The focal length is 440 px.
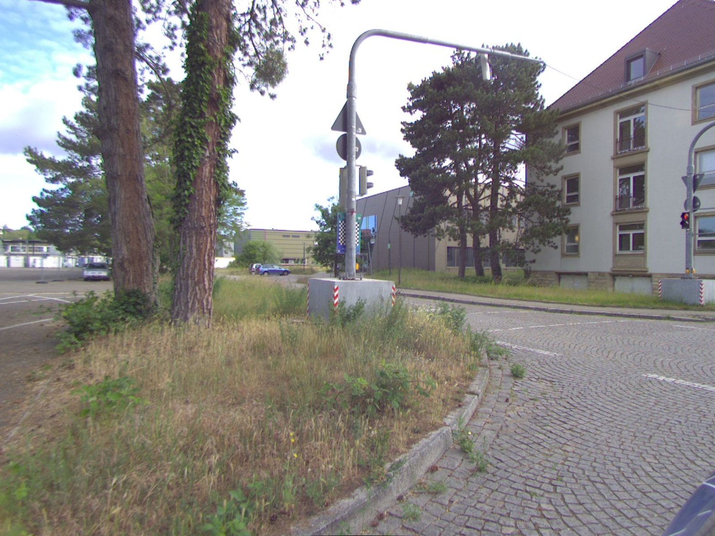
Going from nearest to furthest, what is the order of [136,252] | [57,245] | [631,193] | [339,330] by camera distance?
[339,330], [136,252], [631,193], [57,245]

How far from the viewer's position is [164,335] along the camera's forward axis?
6691 millimetres

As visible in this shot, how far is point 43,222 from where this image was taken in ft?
122

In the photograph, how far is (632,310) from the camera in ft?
49.1

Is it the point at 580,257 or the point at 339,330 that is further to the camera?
the point at 580,257

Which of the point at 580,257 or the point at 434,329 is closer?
the point at 434,329

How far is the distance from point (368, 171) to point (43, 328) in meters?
6.99

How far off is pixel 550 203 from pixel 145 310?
25096mm

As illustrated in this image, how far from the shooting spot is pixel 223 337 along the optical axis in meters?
6.96

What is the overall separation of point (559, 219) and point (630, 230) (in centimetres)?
412

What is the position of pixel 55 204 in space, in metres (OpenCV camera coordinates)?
(-25.05, -5.08, 36.93)

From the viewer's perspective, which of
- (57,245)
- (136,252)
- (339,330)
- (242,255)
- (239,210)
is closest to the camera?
(339,330)

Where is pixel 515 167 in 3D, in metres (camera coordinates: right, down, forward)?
(11.36, -6.91, 31.67)

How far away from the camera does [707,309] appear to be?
14949mm

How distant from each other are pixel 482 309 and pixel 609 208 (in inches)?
759

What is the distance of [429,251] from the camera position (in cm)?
4641

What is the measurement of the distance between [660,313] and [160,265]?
586 inches

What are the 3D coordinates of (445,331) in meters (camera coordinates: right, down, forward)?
(1.46, 1.01, 7.31)

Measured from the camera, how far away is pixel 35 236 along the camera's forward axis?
119ft

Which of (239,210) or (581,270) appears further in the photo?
(239,210)

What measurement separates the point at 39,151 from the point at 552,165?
41418 mm

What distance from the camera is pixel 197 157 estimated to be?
7231 mm

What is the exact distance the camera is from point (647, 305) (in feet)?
51.9
